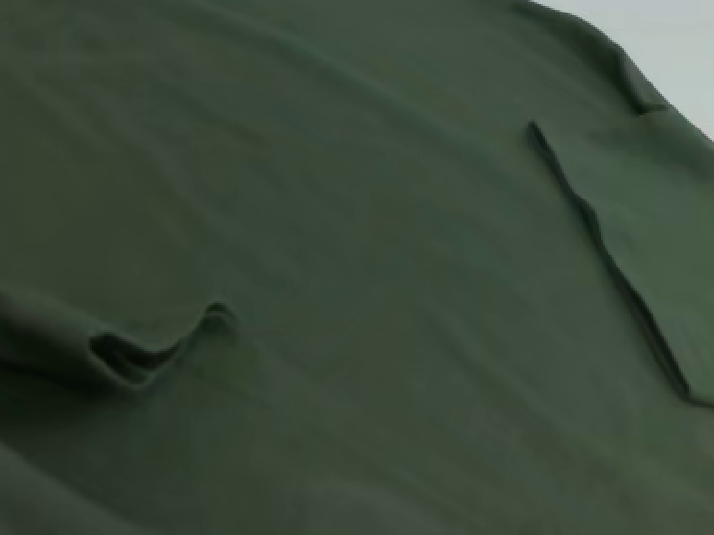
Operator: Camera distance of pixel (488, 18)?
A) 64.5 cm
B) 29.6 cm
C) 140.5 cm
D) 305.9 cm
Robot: A
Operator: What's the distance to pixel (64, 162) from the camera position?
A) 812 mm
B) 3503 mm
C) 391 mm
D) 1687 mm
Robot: C
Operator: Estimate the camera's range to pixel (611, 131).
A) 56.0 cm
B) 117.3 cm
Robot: A
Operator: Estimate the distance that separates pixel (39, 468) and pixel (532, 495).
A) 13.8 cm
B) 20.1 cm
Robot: A
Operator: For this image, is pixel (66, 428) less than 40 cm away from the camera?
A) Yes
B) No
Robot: A
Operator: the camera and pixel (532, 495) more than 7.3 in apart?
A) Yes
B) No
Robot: A
